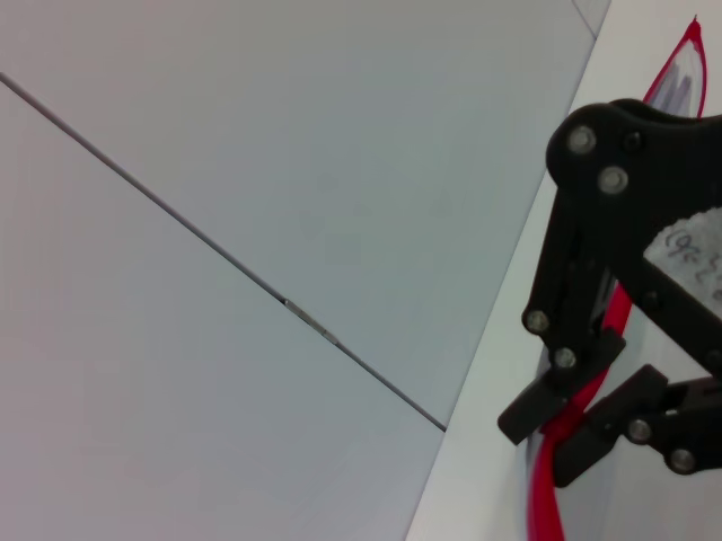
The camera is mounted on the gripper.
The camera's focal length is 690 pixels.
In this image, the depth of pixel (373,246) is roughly 45.2 centimetres.
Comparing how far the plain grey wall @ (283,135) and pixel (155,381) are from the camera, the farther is the plain grey wall @ (283,135).
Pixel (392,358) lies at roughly 46.1 centimetres from the camera.
